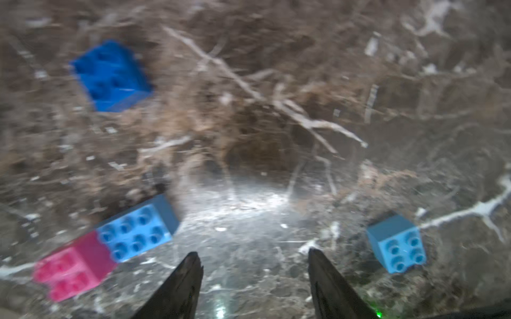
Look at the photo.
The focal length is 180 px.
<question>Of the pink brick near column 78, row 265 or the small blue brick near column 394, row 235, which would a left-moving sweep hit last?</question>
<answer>The pink brick</answer>
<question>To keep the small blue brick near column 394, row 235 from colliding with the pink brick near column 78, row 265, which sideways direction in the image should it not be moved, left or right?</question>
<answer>Left</answer>
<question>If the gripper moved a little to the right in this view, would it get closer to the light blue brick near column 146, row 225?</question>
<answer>No</answer>
